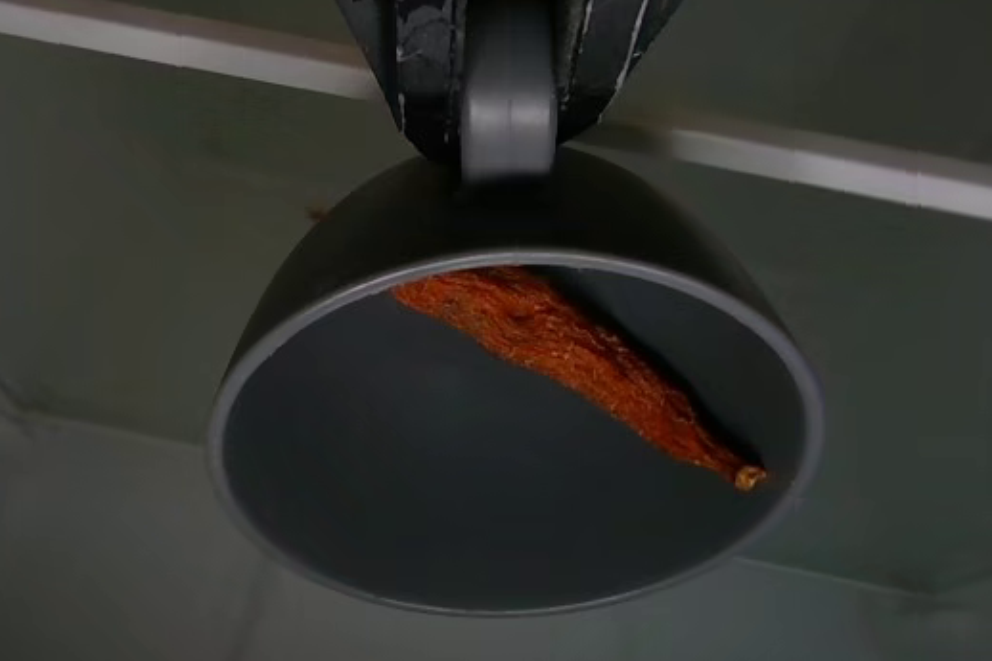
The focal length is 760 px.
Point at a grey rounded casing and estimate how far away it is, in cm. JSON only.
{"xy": [420, 472], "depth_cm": 16.5}
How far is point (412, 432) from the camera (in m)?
0.17
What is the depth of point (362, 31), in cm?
7.8
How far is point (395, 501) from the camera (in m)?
0.16
